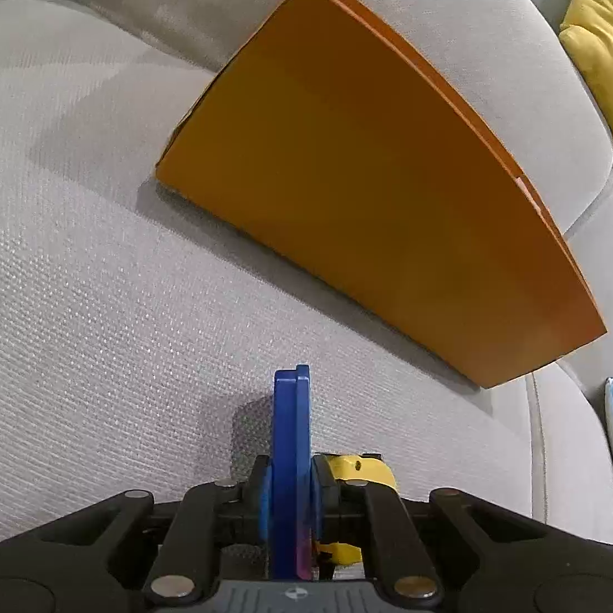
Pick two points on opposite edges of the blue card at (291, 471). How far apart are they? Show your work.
True size ≈ 1.3 cm
Edge pixels: (270, 471), (311, 472)
Size in pixels = sqrt((311 - 270)^2 + (472 - 471)^2) = 41 px
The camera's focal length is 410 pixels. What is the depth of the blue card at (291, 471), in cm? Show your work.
Depth = focal length * true size / size in pixels = 410 * 1.3 / 41 = 13.0 cm
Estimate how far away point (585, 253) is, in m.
0.438
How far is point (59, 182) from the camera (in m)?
0.141
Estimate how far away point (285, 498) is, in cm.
12.2
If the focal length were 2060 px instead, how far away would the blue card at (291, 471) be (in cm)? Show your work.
Depth = focal length * true size / size in pixels = 2060 * 1.3 / 41 = 65.3 cm
